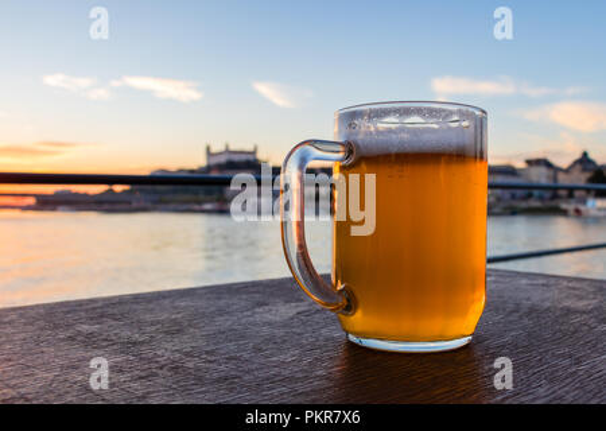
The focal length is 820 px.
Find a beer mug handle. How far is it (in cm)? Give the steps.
Location: (298, 220)
Edges: (302, 142), (318, 303)
Span in pixels = sqrt((318 - 302)**2 + (303 - 142)**2) = 162 px
True span ~ 9.4 cm
Depth = focal length * true span / span in pixels = 820 * 9.4 / 162 = 47.6 cm
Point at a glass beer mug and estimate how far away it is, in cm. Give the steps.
Location: (407, 221)
Edges: (399, 103), (401, 350)
Span in pixels = sqrt((401 - 399)**2 + (350 - 103)**2) = 247 px
True span ~ 14.9 cm
Depth = focal length * true span / span in pixels = 820 * 14.9 / 247 = 49.5 cm
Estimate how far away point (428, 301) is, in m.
0.483
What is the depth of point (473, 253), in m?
0.502
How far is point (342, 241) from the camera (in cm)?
51.6
